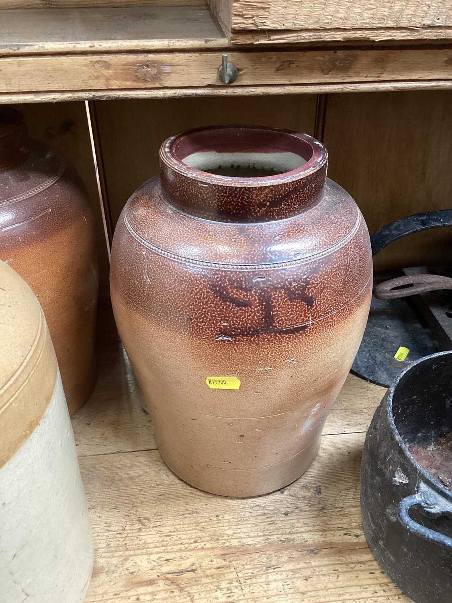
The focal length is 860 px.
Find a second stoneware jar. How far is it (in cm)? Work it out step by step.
Pixel: (240, 304)
Edges: (237, 494), (243, 129)
Size in the image = √((243 - 237)² + (494 - 129)²) = 365 px
True size ≈ 29.8 cm
Distance = focal length × true size / size in the image = 860 × 29.8 / 365 = 70.2 cm
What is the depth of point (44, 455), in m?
0.633
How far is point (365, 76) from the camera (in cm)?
69.4
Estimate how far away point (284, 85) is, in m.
0.690
